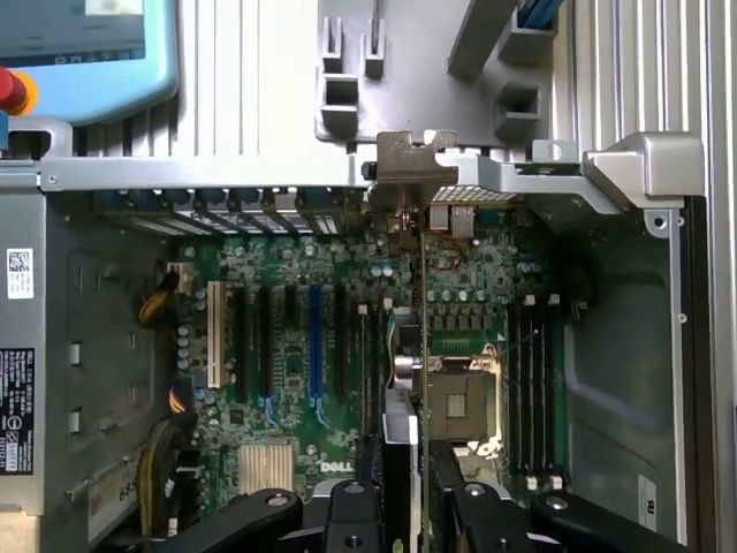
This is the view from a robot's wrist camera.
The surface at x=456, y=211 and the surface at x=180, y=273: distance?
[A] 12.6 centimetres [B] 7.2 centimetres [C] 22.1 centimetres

[C] 22.1 centimetres

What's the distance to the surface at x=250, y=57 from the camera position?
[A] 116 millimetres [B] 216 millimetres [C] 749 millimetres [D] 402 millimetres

[D] 402 millimetres

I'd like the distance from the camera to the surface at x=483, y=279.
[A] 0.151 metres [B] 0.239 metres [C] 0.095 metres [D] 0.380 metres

[D] 0.380 metres

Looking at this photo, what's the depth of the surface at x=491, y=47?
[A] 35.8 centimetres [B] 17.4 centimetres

[A] 35.8 centimetres

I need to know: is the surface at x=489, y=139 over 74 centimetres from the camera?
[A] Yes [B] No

[B] No

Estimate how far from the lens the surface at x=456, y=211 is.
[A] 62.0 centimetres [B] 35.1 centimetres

[B] 35.1 centimetres

